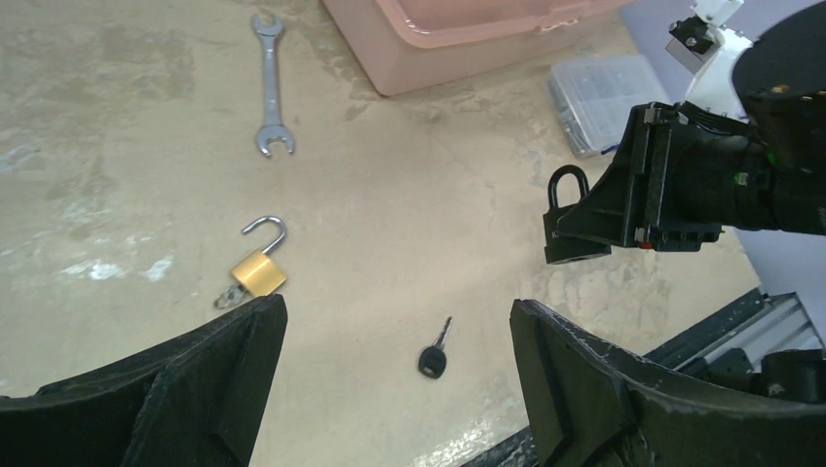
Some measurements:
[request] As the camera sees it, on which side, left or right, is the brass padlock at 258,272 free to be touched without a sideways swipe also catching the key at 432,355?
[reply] Left.
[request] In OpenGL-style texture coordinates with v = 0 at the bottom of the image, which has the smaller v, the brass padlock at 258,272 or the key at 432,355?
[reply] The key.
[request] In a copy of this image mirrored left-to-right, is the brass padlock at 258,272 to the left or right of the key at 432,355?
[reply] Right.
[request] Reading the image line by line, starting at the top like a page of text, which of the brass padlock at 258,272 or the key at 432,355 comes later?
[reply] The key.
